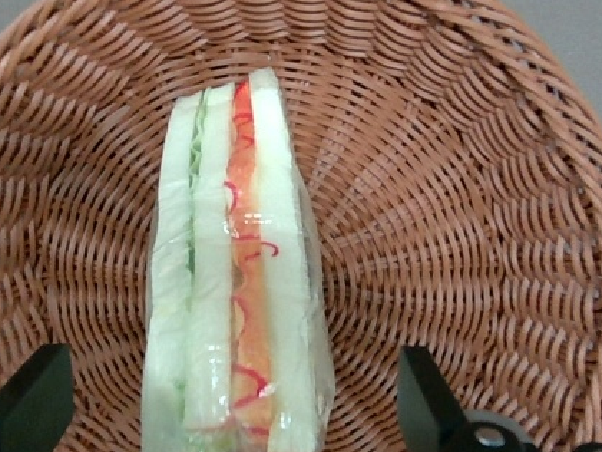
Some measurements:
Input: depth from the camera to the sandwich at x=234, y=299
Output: 16.6 cm
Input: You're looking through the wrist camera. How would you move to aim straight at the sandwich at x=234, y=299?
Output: 0.2 cm left / 1.5 cm up
